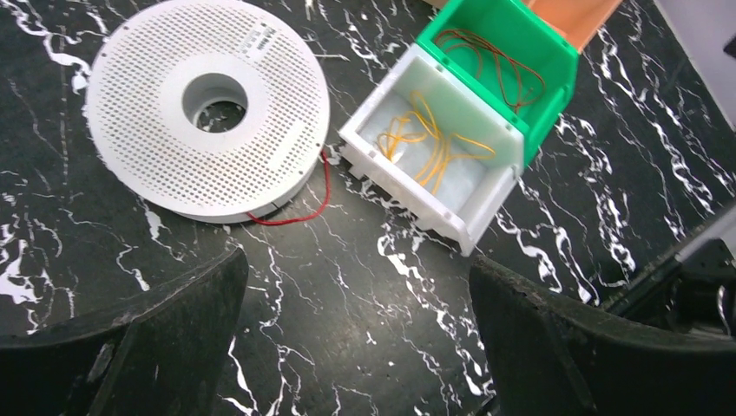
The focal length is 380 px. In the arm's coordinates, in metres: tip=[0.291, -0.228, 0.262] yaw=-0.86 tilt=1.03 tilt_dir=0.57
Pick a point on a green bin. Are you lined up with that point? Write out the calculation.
Green bin: at (499, 19)
Where the gripper would land, going straight down: (305, 260)
Gap right in the picture ~ 0.201 m
Gap up in the picture ~ 0.265 m
Picture right, in the arm's axes = (cos(yaw), sin(yaw)) = (cos(-0.86), sin(-0.86)) = (0.652, -0.758)
Picture up, in the arm's axes = (-sin(yaw), cos(yaw)) = (0.758, 0.652)
Move = gap right * picture right + gap up * picture up = 0.201 * (0.652, -0.758) + 0.265 * (0.758, 0.652) = (0.332, 0.020) m
Target = tip + move = (0.291, -0.228) + (0.332, 0.020) = (0.623, -0.208) m
Distance to move = sqrt(0.332**2 + 0.020**2) = 0.333 m
Lined up (within 0.02 m)? 0.333 >= 0.02, so no
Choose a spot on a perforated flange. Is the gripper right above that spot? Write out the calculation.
Perforated flange: at (200, 52)
Where the gripper would land, going straight down: (305, 260)
Gap right in the picture ~ -0.100 m
Gap up in the picture ~ 0.180 m
Picture right, in the arm's axes = (cos(yaw), sin(yaw)) = (cos(-0.86), sin(-0.86)) = (0.652, -0.758)
Picture up, in the arm's axes = (-sin(yaw), cos(yaw)) = (0.758, 0.652)
Move = gap right * picture right + gap up * picture up = -0.100 * (0.652, -0.758) + 0.180 * (0.758, 0.652) = (0.071, 0.193) m
Target = tip + move = (0.291, -0.228) + (0.071, 0.193) = (0.362, -0.035) m
Distance to move = sqrt(0.071**2 + 0.193**2) = 0.206 m
Lined up (within 0.02 m)? 0.206 >= 0.02, so no
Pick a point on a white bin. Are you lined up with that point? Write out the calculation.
White bin: at (474, 186)
Where the gripper would land, going straight down: (305, 260)
Gap right in the picture ~ 0.191 m
Gap up in the picture ~ 0.086 m
Picture right, in the arm's axes = (cos(yaw), sin(yaw)) = (cos(-0.86), sin(-0.86)) = (0.652, -0.758)
Picture up, in the arm's axes = (-sin(yaw), cos(yaw)) = (0.758, 0.652)
Move = gap right * picture right + gap up * picture up = 0.191 * (0.652, -0.758) + 0.086 * (0.758, 0.652) = (0.190, -0.089) m
Target = tip + move = (0.291, -0.228) + (0.190, -0.089) = (0.481, -0.317) m
Distance to move = sqrt(0.190**2 + (-0.089)**2) = 0.210 m
Lined up (within 0.02 m)? 0.210 >= 0.02, so no
